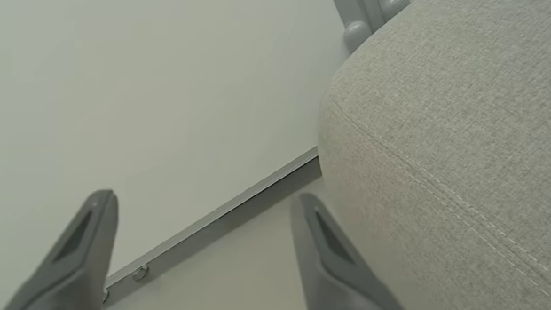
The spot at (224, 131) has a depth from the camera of 71.5 cm.
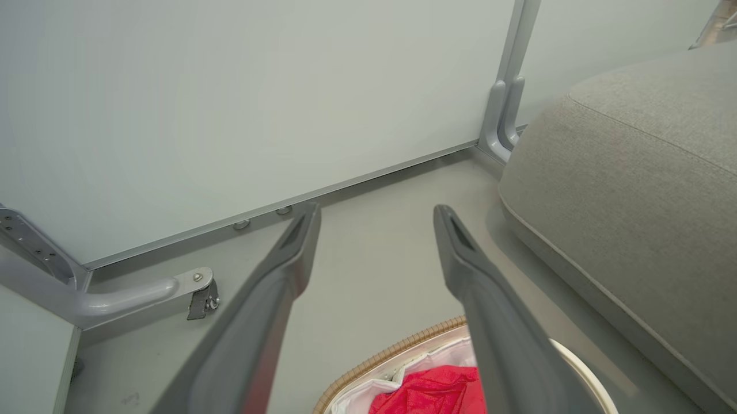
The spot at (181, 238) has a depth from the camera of 56.4 cm.
